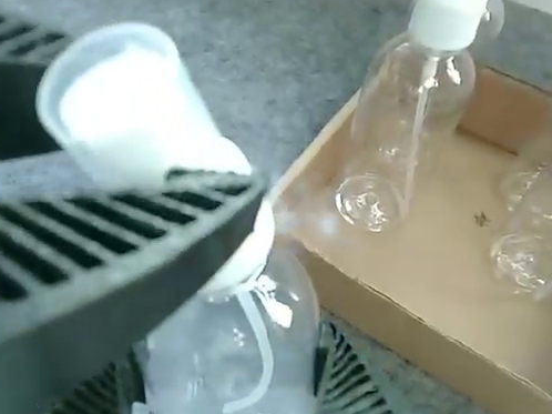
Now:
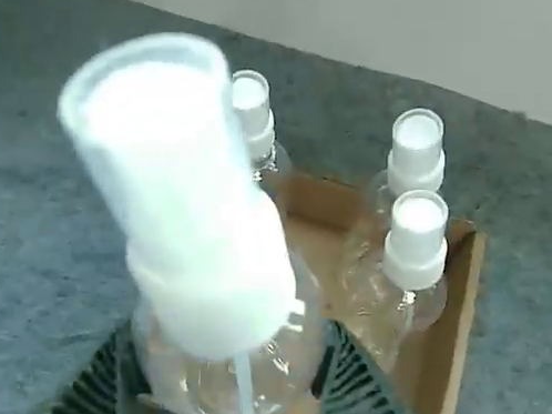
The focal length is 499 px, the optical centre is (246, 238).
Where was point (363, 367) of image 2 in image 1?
on the gripper
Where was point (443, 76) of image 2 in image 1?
out of view
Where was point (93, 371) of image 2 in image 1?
on the gripper
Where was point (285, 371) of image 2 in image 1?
moved
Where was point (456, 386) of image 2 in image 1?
out of view
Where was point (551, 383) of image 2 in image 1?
out of view
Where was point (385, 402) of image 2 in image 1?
on the gripper
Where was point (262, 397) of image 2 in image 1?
moved
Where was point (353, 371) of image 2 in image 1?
on the gripper
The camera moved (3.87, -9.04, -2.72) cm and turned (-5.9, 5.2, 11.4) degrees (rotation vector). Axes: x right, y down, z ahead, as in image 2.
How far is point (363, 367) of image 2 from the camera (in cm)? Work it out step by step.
Same point in image 1: it moves with the camera, so can't triangulate
Depth ≈ 10.7 cm
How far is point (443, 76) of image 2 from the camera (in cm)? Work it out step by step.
Same point in image 1: out of view, so can't triangulate
Depth ≈ 38.4 cm
